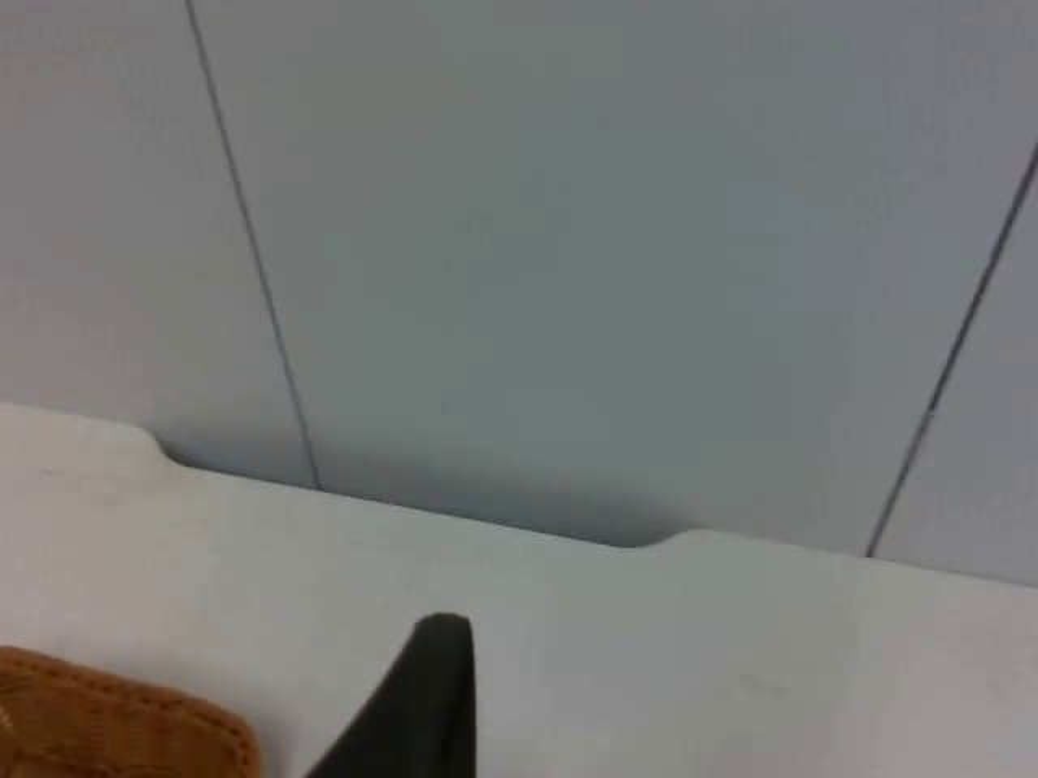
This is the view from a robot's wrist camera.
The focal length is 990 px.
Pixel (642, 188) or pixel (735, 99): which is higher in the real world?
pixel (735, 99)
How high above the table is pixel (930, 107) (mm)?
337
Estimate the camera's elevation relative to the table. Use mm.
556
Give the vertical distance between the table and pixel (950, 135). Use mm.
324
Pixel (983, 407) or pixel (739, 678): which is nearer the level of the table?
pixel (739, 678)
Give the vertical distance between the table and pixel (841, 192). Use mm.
289
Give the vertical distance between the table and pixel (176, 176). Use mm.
248
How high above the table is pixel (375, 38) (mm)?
345
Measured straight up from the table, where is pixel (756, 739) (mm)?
0
